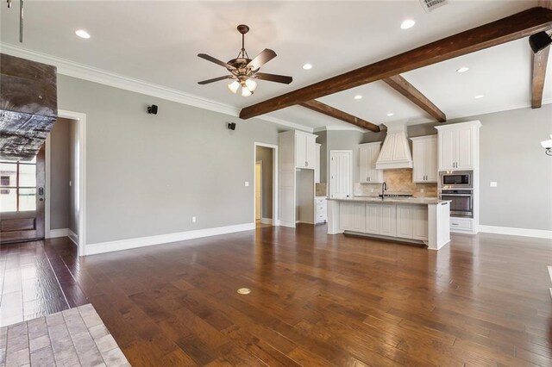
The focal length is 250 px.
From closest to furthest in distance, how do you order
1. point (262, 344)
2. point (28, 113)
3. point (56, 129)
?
point (28, 113)
point (262, 344)
point (56, 129)

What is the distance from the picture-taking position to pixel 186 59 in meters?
3.85

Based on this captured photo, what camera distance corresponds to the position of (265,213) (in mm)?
8180

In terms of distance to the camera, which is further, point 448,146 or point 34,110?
point 448,146

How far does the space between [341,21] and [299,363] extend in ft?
11.3

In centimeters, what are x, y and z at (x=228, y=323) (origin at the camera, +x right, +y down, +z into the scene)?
(-42, 124, 222)

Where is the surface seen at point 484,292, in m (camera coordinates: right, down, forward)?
(2.36, 1.24, 2.85)

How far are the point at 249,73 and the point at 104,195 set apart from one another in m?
3.40

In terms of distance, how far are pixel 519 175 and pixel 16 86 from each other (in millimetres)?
8392

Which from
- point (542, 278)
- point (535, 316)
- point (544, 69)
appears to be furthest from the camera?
point (544, 69)

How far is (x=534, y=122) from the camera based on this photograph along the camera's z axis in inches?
231

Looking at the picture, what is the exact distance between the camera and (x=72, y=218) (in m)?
5.73

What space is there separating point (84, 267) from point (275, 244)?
3165 mm

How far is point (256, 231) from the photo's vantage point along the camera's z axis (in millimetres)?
6551

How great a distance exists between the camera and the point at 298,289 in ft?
9.66

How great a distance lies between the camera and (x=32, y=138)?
96cm

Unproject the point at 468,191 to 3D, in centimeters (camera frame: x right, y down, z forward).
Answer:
(482, 20, 628)

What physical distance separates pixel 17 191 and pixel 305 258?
6119 mm

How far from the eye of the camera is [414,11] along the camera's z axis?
2.77 meters

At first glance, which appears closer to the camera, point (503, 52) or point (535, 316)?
point (535, 316)

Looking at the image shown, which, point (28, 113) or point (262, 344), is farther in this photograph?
point (262, 344)

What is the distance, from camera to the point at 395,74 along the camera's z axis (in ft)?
12.5

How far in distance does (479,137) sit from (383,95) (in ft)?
10.7
